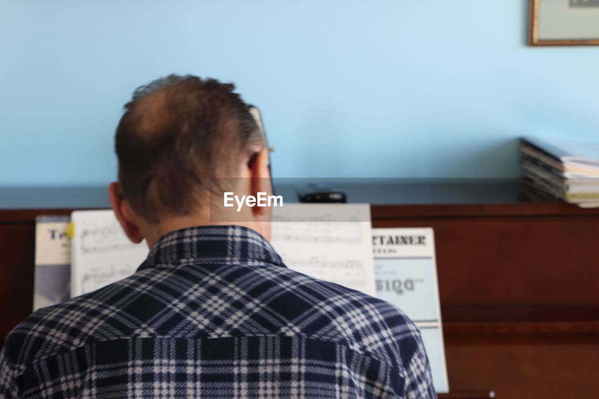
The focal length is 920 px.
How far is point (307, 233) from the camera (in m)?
1.640
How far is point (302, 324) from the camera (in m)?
1.027
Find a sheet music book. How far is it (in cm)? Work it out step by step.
Location: (412, 287)
Edge pixels: (393, 228), (447, 391)
Size in pixels = sqrt((447 - 393)^2 + (391 - 228)^2) = 172 px
True size ≈ 30.5 cm
Depth = focal length * true size / size in pixels = 920 * 30.5 / 172 = 163.1 cm
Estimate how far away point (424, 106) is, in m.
1.901
